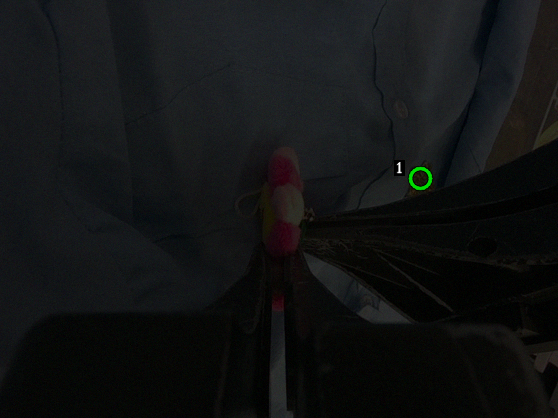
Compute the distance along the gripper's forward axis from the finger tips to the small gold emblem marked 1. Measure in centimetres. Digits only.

11.0

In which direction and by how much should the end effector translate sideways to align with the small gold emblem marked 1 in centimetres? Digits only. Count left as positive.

-11.1

